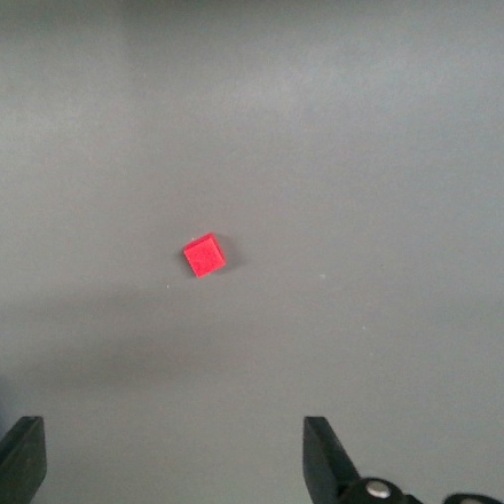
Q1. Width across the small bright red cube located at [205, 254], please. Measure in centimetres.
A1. 4.1

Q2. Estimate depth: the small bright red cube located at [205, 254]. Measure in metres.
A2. 0.526

